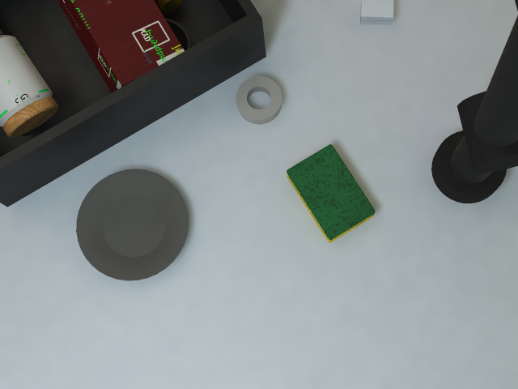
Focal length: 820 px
depth reading for the sponge near 330,193 - 41 inches
the sponge near 330,193 span across - 3 inches
depth to the block near 376,12 - 43 inches
true length of the sponge near 330,193 - 4 inches
the roll of tape distance from lens - 43 inches
